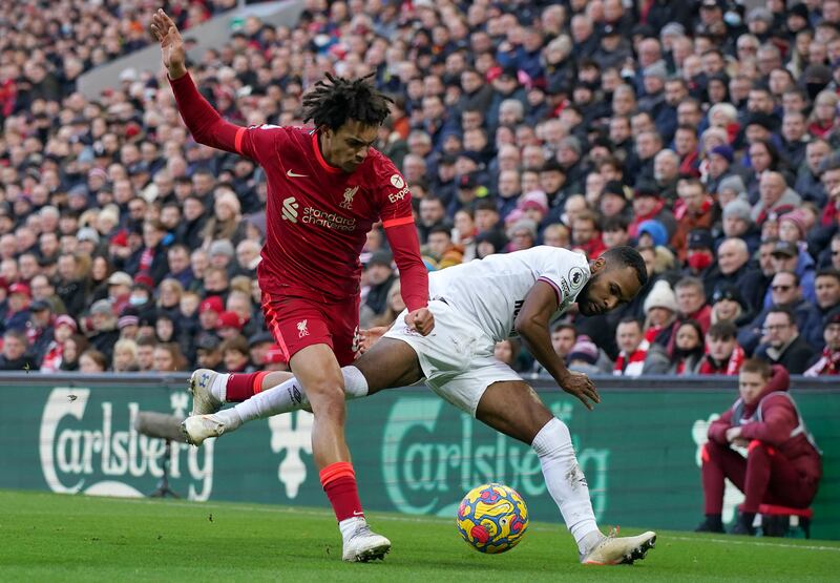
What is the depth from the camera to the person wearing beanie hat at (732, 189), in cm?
1435.9
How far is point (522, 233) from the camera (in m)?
14.875
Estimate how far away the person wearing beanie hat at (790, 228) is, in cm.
1324.2
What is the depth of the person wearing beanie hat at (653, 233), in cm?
1435.9
